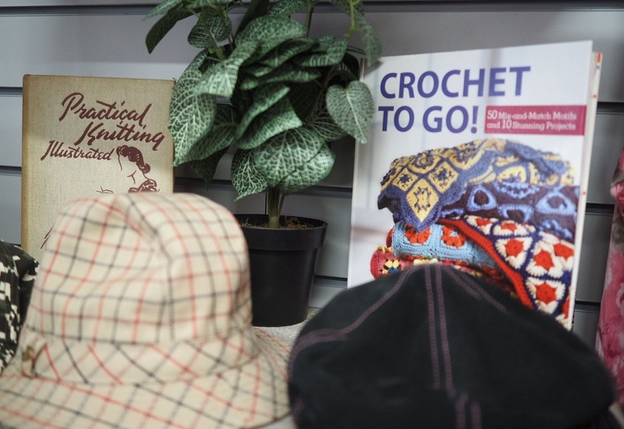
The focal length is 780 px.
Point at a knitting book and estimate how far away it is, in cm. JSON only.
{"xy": [479, 168], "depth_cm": 66.8}
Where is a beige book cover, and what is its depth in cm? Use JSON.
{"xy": [90, 143], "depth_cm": 82.7}
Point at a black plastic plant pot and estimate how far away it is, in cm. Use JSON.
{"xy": [281, 267], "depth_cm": 74.1}
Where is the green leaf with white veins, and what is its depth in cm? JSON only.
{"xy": [189, 115], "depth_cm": 70.5}
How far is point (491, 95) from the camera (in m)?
0.67
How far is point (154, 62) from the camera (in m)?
0.86
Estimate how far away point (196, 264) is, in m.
0.58
